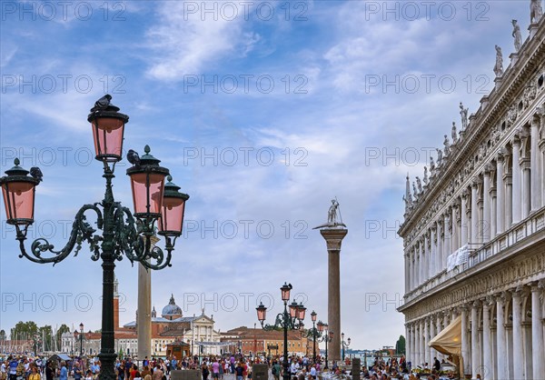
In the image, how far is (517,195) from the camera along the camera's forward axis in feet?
105

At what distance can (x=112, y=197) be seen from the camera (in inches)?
464

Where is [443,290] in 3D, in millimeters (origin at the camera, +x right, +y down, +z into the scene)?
(8476, 4968, 46906)

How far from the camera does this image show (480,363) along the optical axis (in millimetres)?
38094

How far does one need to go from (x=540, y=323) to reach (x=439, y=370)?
14.2 m

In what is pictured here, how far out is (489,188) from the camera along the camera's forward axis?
123ft

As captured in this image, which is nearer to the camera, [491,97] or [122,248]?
[122,248]

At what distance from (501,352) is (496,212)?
569 cm

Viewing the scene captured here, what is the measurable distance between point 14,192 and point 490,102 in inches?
1033

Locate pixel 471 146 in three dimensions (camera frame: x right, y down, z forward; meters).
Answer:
(8.56, -1.85, 40.69)

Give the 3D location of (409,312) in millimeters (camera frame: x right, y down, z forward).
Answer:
(9891, 8840, 68562)

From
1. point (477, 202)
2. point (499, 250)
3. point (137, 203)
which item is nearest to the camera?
point (137, 203)

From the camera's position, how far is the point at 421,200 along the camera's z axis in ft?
195

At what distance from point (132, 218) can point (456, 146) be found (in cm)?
3392

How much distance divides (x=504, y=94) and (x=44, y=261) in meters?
24.2

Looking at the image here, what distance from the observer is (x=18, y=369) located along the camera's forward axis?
143 ft

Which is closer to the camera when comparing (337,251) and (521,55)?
(521,55)

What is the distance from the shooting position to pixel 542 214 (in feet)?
90.0

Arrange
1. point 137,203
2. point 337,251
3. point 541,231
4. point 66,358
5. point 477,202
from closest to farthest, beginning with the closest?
1. point 137,203
2. point 541,231
3. point 477,202
4. point 337,251
5. point 66,358

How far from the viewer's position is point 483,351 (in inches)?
1457

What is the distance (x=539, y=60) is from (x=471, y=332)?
15.2m

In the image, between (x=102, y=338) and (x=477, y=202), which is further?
(x=477, y=202)

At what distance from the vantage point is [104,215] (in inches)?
463
